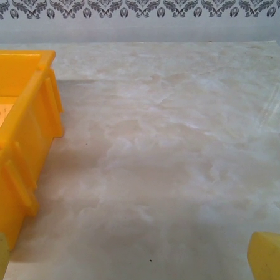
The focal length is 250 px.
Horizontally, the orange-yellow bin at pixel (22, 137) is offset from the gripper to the left.
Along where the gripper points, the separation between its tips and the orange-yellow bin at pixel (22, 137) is 85 millimetres.
